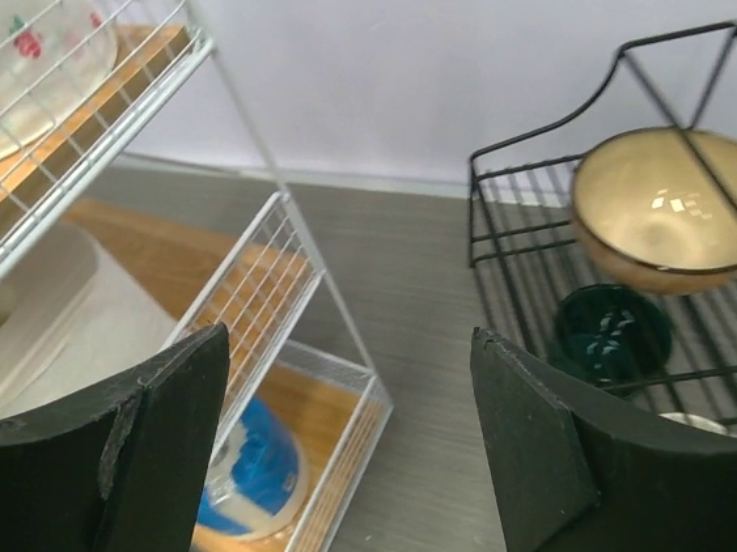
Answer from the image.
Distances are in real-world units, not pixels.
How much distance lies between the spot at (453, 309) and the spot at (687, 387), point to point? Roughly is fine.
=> 9 in
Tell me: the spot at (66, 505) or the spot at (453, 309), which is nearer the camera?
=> the spot at (66, 505)
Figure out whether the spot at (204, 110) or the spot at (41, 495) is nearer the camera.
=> the spot at (41, 495)
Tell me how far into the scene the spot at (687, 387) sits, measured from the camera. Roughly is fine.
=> 19 in
